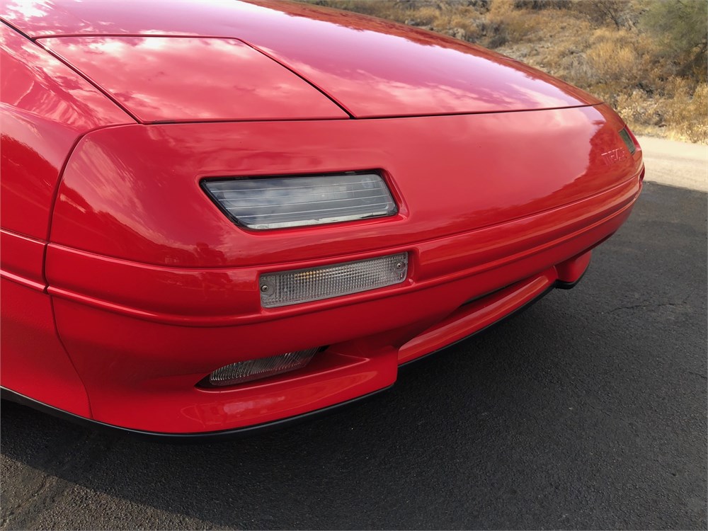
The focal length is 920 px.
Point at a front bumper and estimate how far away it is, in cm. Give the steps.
Pixel: (357, 331)
Edges: (77, 365), (625, 217)
Size in pixels = √((625 − 77)² + (365 − 217)²) = 568 px
True size ≈ 115.0 cm
Depth = focal length × true size / size in pixels = 920 × 115.0 / 568 = 186.3 cm
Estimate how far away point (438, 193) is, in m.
1.945
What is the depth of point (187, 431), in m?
1.849
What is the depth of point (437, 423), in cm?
238.2
